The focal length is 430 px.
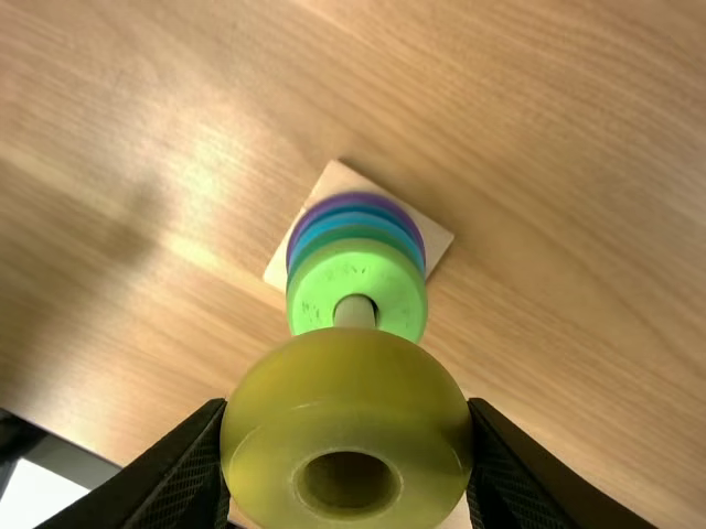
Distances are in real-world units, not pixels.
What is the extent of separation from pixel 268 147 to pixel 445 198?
112 millimetres

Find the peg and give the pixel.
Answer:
(354,316)

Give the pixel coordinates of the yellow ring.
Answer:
(346,403)

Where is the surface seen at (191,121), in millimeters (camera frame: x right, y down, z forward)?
(-93, -87, 257)

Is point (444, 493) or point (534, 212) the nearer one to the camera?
point (444, 493)

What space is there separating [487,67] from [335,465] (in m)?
0.23

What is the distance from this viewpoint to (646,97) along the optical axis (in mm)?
244

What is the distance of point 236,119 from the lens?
0.839 feet

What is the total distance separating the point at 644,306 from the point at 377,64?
23.0cm

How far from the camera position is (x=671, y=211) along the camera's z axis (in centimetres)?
26.0

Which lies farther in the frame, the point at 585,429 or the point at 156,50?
the point at 585,429

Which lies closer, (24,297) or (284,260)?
(284,260)

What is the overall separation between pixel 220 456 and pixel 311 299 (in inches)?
3.29

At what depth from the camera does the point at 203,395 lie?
0.30 metres

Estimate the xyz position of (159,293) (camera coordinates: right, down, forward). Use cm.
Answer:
(-12.5, 1.8, 28.6)

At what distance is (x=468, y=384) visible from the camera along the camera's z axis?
11.64 inches

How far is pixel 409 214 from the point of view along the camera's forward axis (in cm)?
25.2

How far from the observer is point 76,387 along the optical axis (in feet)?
1.01

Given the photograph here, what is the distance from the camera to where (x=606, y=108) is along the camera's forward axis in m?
0.25
